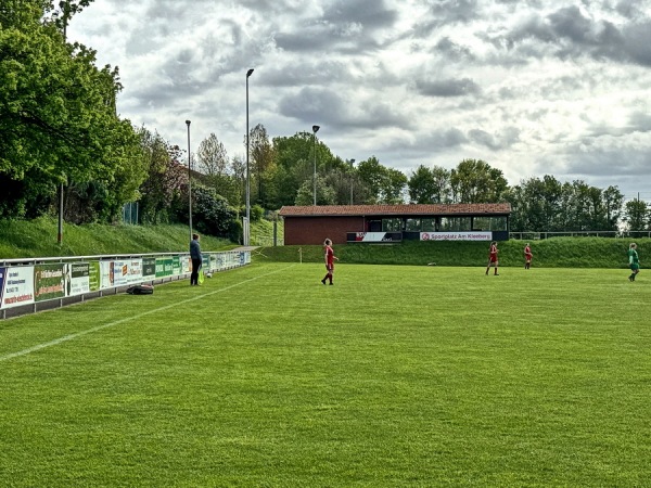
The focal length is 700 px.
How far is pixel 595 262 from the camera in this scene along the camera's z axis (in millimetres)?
59094

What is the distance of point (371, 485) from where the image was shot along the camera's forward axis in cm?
448

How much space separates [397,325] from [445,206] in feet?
193

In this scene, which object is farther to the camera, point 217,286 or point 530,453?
point 217,286

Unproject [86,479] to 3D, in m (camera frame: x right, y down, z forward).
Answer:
(-1.58, 1.56, 4.59)

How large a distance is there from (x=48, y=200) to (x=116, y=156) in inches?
561

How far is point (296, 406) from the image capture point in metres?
6.62

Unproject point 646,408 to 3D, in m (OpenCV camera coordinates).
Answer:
(3.02, 1.55, 6.55)

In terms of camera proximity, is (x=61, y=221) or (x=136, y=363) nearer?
(x=136, y=363)

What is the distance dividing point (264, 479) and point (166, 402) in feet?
8.13

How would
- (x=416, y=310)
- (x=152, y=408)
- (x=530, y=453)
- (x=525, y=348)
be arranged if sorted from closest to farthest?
(x=530, y=453) → (x=152, y=408) → (x=525, y=348) → (x=416, y=310)

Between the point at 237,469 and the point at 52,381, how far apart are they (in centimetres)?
396

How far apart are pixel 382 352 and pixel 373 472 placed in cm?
525

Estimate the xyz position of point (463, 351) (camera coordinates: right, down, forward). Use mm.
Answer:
(1996, 1558, 10031)

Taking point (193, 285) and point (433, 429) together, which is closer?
point (433, 429)

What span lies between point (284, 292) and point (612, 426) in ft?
56.6

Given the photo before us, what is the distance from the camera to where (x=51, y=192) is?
40.2m

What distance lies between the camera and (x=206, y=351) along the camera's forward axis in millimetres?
10086

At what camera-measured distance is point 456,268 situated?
48.6 metres

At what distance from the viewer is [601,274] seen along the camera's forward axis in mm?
39812

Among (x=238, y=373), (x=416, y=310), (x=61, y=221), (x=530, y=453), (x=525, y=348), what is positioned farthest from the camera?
(x=61, y=221)

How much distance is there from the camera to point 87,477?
4633mm

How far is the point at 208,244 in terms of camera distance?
69062mm
